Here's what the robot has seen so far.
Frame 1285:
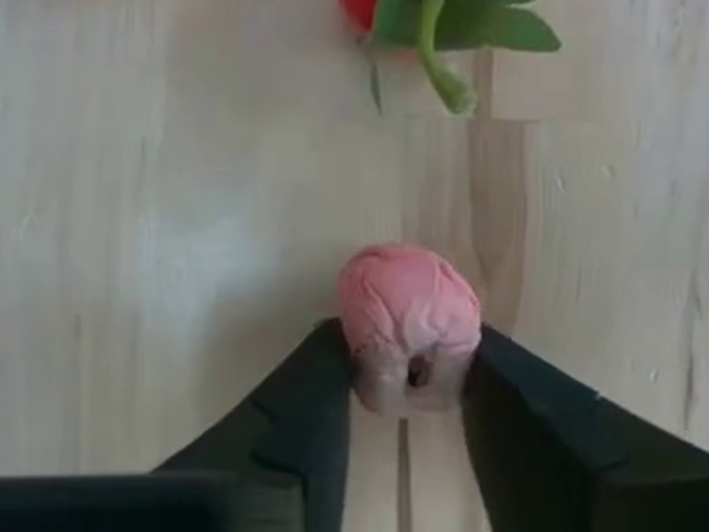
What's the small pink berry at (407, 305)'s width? Just about 2.1 cm.
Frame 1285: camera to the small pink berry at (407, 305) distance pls Roughly 9.1 cm.
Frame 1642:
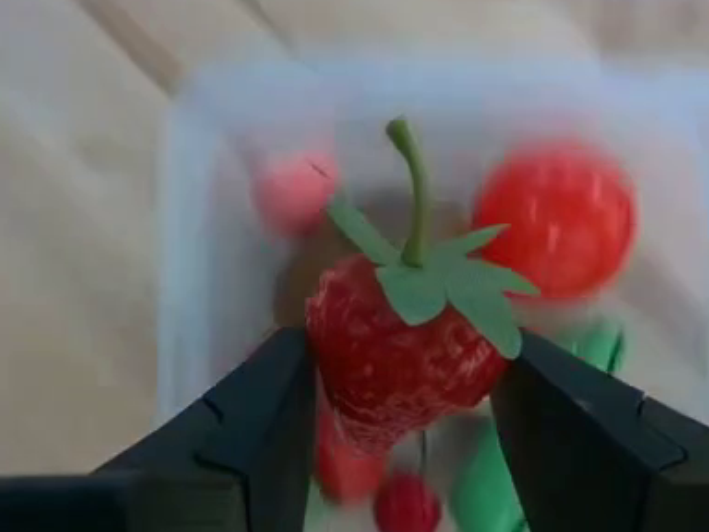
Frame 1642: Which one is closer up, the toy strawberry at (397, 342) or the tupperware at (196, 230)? That's the toy strawberry.
